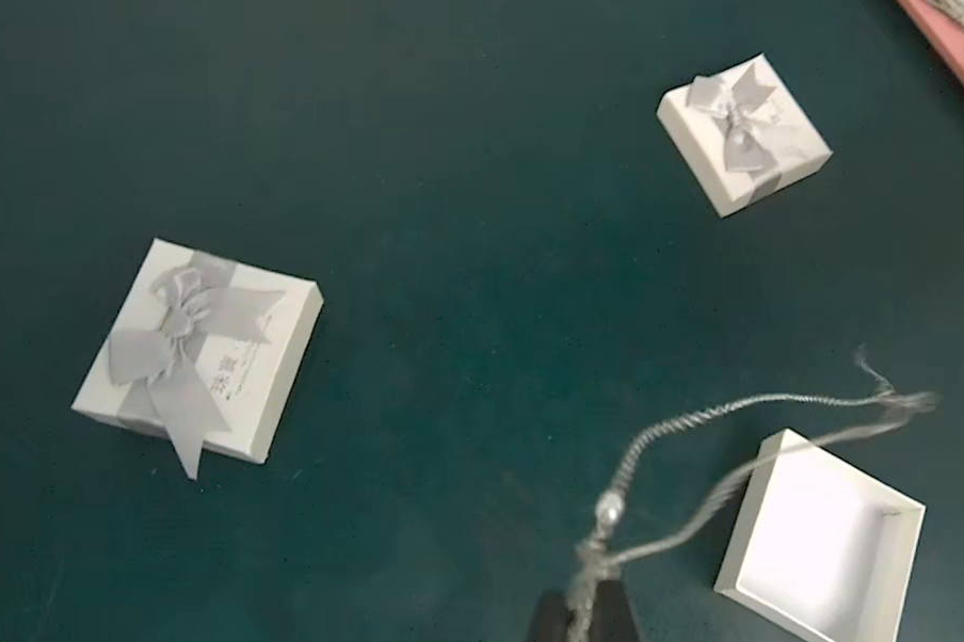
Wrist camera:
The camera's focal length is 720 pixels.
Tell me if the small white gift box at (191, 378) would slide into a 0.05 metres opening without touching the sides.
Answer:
Nope.
